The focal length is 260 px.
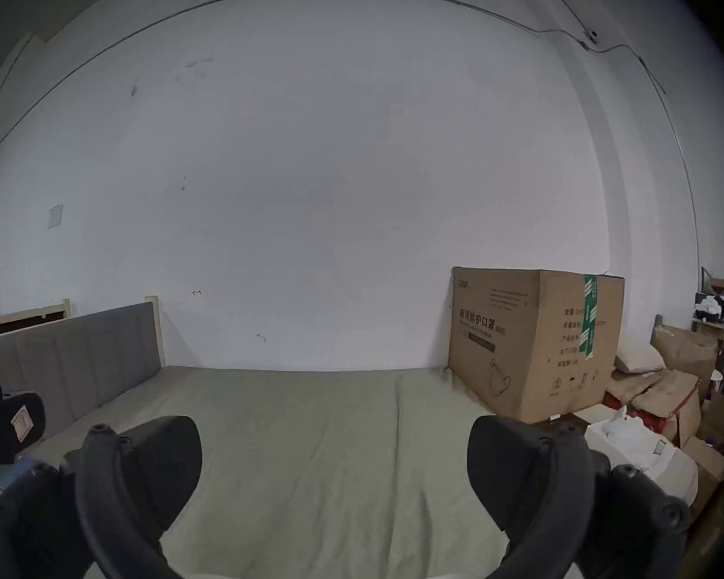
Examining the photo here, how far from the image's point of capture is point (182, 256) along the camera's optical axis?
1.07 meters

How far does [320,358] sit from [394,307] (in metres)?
0.42

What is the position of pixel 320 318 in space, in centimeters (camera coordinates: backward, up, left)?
(-117.5, -13.4, 18.8)

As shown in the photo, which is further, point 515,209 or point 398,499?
point 515,209

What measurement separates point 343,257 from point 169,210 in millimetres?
934

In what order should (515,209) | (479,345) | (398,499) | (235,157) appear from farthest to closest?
1. (515,209)
2. (235,157)
3. (479,345)
4. (398,499)

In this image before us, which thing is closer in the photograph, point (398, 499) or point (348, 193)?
point (398, 499)

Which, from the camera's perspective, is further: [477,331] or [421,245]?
[421,245]

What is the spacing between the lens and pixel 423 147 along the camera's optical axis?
1162 mm

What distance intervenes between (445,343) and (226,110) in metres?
1.66

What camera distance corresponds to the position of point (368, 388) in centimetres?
99.7

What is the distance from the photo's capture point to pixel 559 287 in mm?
635

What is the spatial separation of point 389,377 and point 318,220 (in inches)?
30.68

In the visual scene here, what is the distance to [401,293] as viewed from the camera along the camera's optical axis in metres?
1.21

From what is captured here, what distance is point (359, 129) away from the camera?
112.6 centimetres

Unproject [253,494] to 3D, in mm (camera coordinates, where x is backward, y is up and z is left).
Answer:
(-404, -439, 220)

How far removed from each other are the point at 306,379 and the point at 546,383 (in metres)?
0.94

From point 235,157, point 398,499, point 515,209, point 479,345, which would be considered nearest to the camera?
point 398,499

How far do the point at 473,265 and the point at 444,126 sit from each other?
74.4cm

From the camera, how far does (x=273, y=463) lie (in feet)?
1.70

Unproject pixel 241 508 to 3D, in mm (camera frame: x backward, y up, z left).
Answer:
(-358, -443, 231)

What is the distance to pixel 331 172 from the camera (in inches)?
44.59

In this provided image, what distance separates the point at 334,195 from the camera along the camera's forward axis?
114.4 cm
